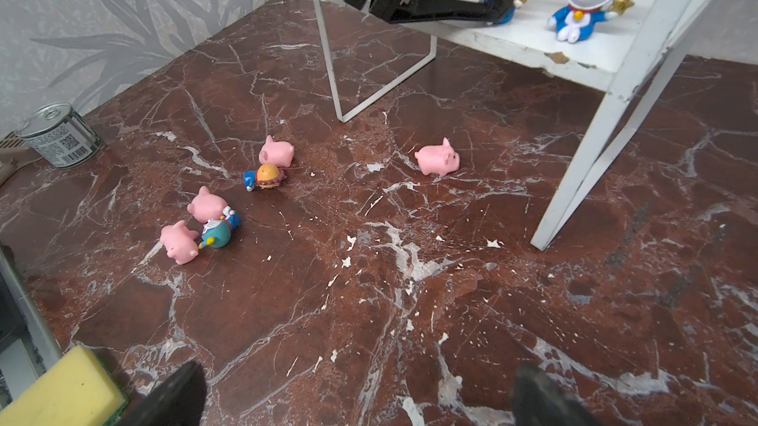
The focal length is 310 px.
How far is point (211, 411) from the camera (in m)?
0.25
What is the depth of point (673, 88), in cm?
38.8
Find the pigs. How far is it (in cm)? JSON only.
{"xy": [436, 157], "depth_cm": 34.6}
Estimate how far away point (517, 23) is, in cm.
21.4
